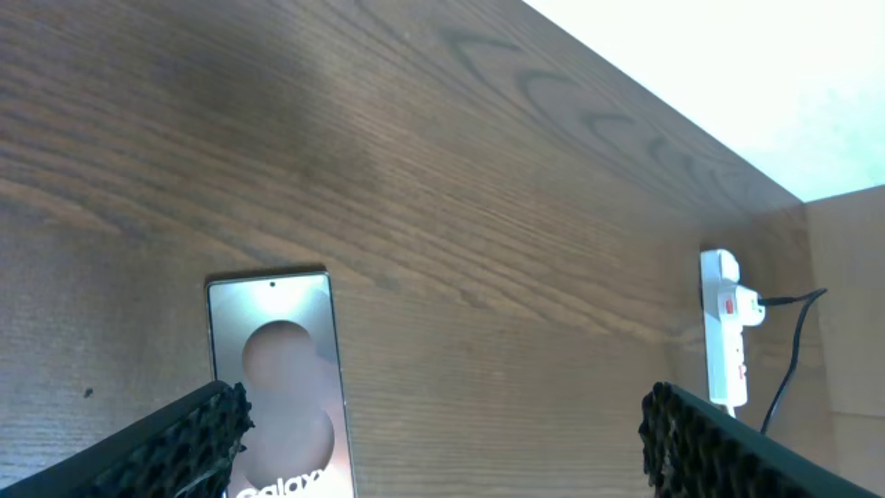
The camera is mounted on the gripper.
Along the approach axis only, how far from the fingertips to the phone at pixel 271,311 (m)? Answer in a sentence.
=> The forward distance from the fingertips along the approach axis to the phone at pixel 271,311 is 0.17 metres.
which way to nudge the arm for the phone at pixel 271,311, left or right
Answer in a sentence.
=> The side of the gripper that the phone at pixel 271,311 is on is the left.
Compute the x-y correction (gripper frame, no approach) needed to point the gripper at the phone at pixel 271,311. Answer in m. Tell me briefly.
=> Shift 0.11 metres to the left and 0.09 metres down.
